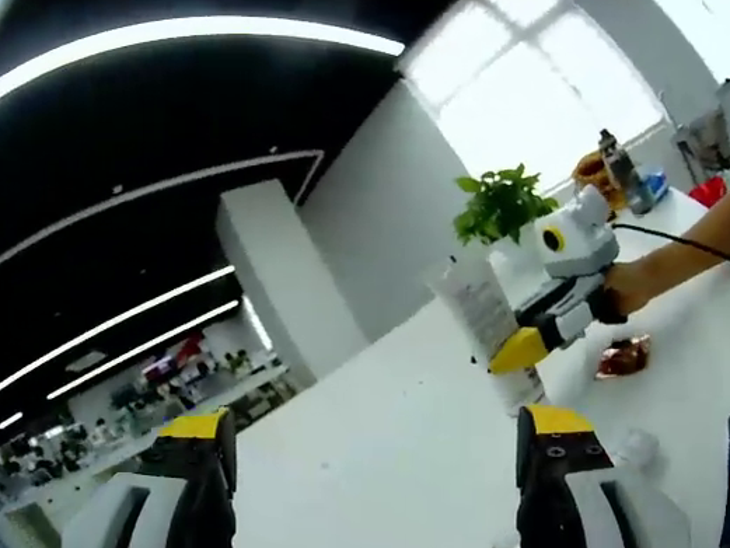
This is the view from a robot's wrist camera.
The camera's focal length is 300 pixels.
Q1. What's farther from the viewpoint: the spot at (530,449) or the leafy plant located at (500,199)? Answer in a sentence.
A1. Comparing how far the spot at (530,449) and the leafy plant located at (500,199) are from the camera, the farther is the leafy plant located at (500,199).

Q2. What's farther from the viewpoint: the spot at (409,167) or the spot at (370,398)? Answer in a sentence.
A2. Comparing how far the spot at (409,167) and the spot at (370,398) are from the camera, the farther is the spot at (409,167).

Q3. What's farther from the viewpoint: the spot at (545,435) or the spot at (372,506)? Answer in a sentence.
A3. Comparing how far the spot at (545,435) and the spot at (372,506) are from the camera, the farther is the spot at (372,506).

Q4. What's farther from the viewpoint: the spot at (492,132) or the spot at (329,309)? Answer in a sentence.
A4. Comparing how far the spot at (492,132) and the spot at (329,309) are from the camera, the farther is the spot at (329,309).

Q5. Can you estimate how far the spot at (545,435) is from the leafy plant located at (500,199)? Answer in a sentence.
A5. As the crow flies, the leafy plant located at (500,199) to the spot at (545,435) is 90.2 centimeters.

